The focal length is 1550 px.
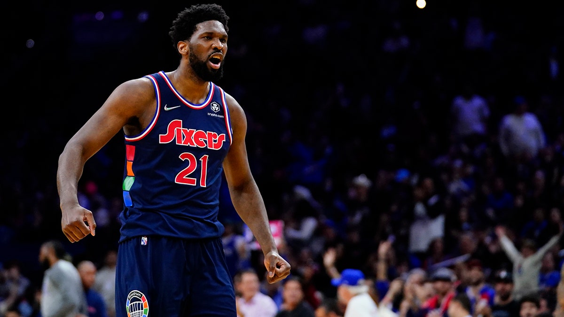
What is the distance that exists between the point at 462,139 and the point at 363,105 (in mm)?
3940

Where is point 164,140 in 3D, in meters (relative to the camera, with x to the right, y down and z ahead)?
(-0.62, -0.10, 8.16)

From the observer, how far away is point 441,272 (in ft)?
65.7

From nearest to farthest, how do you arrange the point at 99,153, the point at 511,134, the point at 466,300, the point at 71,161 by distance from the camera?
the point at 71,161 → the point at 466,300 → the point at 511,134 → the point at 99,153

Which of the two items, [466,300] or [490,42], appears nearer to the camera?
[466,300]

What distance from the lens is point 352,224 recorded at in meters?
25.7

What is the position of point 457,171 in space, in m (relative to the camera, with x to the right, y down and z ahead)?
(2.87, 0.21, 25.50)

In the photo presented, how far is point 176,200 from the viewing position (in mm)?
8109

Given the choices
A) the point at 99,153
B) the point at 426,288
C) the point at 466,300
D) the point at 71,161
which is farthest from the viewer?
the point at 99,153

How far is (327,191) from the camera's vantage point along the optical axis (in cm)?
2830

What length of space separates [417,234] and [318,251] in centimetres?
180

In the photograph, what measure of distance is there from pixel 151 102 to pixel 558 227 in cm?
1368

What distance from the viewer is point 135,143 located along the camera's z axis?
8.23 metres

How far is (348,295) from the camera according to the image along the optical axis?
1852 centimetres

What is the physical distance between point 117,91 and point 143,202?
0.59m

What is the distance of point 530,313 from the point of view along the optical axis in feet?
55.2

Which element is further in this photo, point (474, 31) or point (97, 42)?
point (97, 42)

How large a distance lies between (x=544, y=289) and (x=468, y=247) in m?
3.72

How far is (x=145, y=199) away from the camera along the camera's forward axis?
26.6 feet

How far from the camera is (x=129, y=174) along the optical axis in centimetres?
834

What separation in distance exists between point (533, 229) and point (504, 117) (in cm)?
521

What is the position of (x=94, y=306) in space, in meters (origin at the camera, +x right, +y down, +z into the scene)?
(-2.44, 1.93, 20.17)

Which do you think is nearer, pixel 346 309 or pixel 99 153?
pixel 346 309
